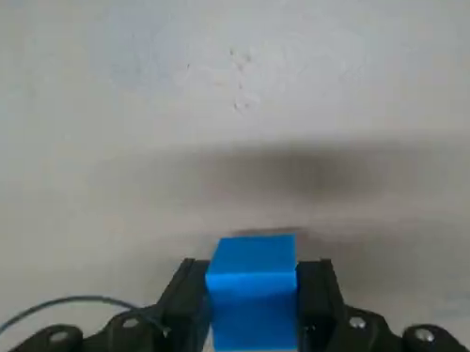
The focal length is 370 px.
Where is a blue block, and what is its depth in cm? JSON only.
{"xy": [252, 275], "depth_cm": 12.4}
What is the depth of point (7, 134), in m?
0.192
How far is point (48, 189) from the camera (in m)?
0.195
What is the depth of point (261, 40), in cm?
18.2
